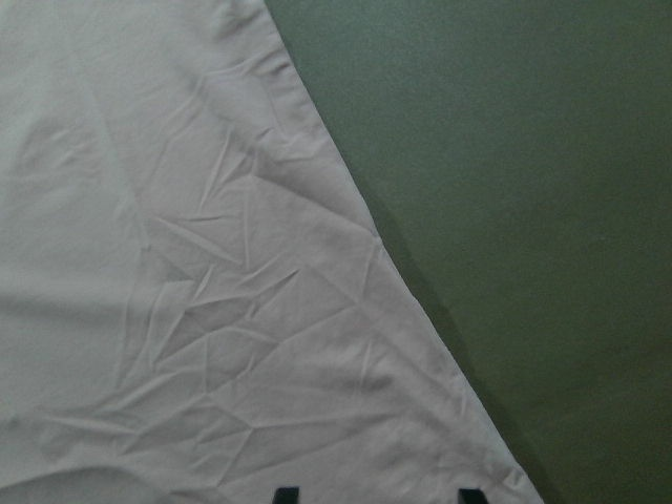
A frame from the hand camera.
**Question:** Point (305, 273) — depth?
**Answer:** I'd say 0.234 meters.

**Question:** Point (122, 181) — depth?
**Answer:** I'd say 0.261 meters.

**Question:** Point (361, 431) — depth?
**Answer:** I'd say 0.217 meters.

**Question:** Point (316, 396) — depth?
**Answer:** I'd say 0.224 meters.

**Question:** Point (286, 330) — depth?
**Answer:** I'd say 0.232 meters.

